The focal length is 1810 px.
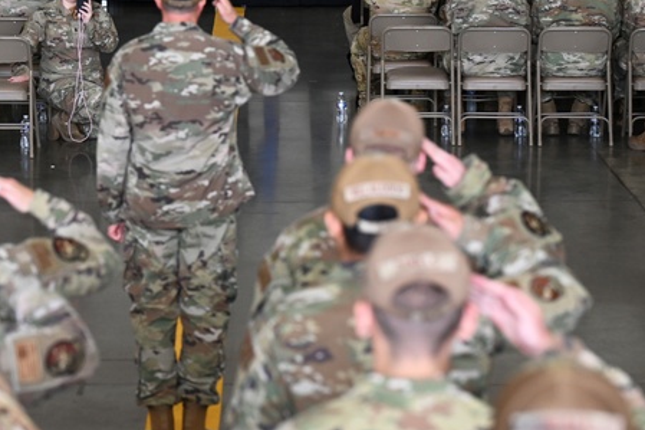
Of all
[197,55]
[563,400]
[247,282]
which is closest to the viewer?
[563,400]

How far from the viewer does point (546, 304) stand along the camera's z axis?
13.0 ft

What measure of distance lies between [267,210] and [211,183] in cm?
424

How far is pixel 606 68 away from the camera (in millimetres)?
11892

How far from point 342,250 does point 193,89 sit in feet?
6.99

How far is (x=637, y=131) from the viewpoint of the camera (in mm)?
12956

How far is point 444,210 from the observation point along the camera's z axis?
14.1 feet

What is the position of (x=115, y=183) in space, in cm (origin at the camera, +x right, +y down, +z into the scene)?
(-71, -11, 620)

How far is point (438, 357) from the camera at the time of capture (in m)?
3.17

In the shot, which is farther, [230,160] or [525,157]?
[525,157]

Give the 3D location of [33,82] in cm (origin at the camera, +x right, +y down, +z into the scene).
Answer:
(-187, -85, 1162)

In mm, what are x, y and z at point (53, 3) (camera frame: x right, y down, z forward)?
(-1760, -1384, 11774)

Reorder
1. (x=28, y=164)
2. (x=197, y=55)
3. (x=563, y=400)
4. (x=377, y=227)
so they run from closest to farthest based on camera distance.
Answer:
(x=563, y=400)
(x=377, y=227)
(x=197, y=55)
(x=28, y=164)

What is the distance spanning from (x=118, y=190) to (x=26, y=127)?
5.51 m

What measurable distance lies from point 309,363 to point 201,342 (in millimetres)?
2617

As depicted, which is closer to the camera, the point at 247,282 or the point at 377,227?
the point at 377,227

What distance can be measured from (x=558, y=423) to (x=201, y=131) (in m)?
3.64

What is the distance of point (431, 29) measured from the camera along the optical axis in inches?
455

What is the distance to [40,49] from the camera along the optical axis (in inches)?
466

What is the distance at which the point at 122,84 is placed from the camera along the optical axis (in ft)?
19.9

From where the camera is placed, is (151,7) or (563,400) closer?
(563,400)

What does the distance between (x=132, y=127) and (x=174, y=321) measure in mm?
704

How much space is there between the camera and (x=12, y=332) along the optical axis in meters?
3.95
